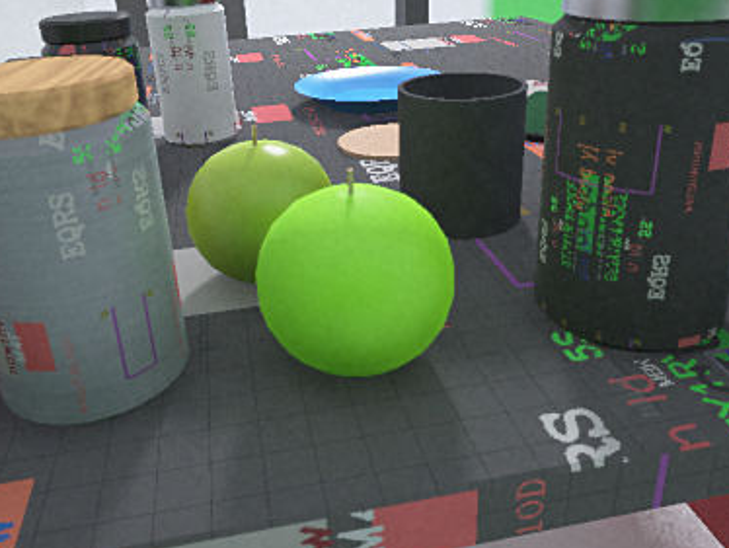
Seen from the camera, point (474,195) lies further off than point (6,223) by about 17 cm.
From the viewpoint of this photo, the plate near (359,88) is 76 cm away.
The jar near (652,149) has a depth from the camera of 26 cm.
In camera coordinates, point (47,131) has a depth of 22 cm.
Point (119,184) has a depth from the camera of 24 cm.
The estimated distance from the plate near (359,88) to the jar near (652,149) is 54 cm.
